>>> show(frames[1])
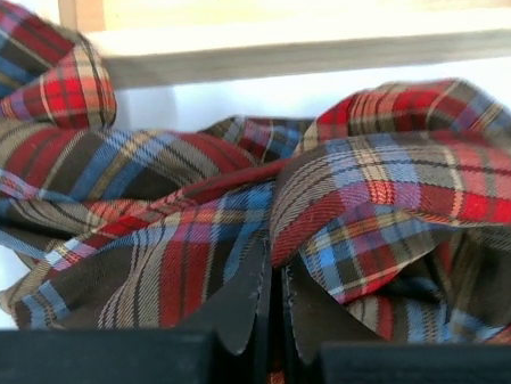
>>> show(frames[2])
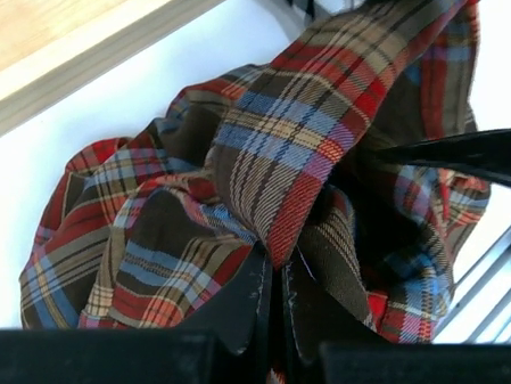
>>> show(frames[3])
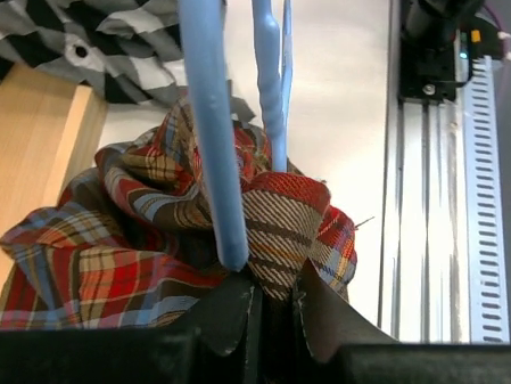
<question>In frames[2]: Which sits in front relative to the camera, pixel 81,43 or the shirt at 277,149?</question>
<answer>the shirt at 277,149</answer>
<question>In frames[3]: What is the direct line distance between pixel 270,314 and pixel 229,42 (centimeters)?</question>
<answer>52.1 cm</answer>
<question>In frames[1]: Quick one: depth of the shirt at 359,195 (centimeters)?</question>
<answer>11.2 cm</answer>
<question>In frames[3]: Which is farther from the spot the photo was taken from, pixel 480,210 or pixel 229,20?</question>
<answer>pixel 229,20</answer>
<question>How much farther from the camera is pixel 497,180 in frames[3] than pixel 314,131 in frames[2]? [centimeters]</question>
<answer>36.1 cm</answer>
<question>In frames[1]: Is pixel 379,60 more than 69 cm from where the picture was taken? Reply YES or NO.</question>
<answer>NO</answer>
